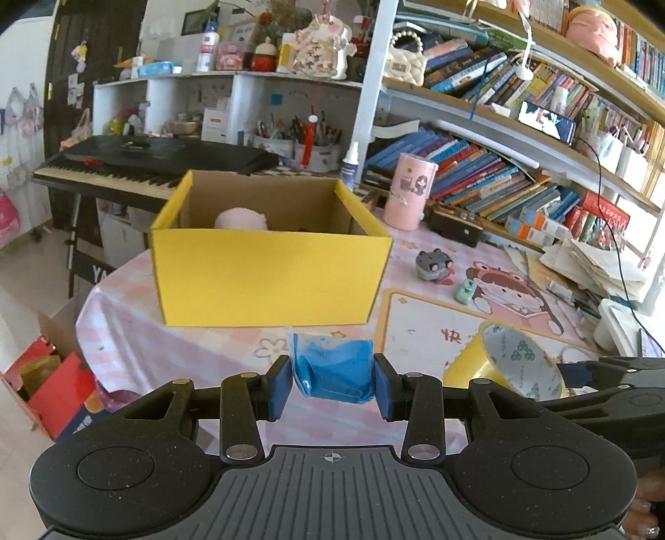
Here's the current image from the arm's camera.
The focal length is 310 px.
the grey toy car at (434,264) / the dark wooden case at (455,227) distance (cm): 26.5
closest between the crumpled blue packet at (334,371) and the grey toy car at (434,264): crumpled blue packet
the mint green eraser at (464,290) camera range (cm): 47.0
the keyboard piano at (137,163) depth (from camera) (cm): 70.6
